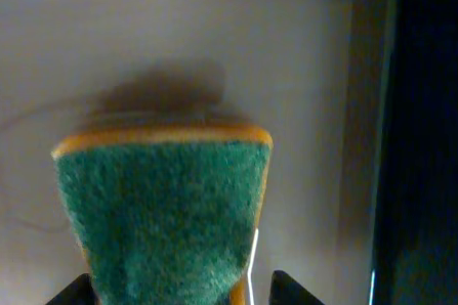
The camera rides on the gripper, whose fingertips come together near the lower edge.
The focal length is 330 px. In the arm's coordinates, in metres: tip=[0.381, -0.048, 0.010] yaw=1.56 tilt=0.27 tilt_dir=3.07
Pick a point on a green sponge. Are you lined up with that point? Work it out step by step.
Green sponge: at (163, 223)
Spot straight below the gripper: (182, 290)
Error right in the image ≈ -0.005 m
Error up in the image ≈ 0.024 m
Image right, in the arm's axes = (cos(yaw), sin(yaw)) = (cos(1.56), sin(1.56)) = (0.011, 1.000)
Image up, in the arm's axes = (-sin(yaw), cos(yaw)) = (-1.000, 0.011)
Move = error right × image right + error up × image up = -0.005 × (0.011, 1.000) + 0.024 × (-1.000, 0.011) = (-0.024, -0.005) m
New position = tip + move = (0.381, -0.048) + (-0.024, -0.005) = (0.357, -0.053) m
Length of the move = √((-0.024)² + (-0.005)²) = 0.025 m
Lined up (within 0.02 m)? 0.025 ≥ 0.02, so no
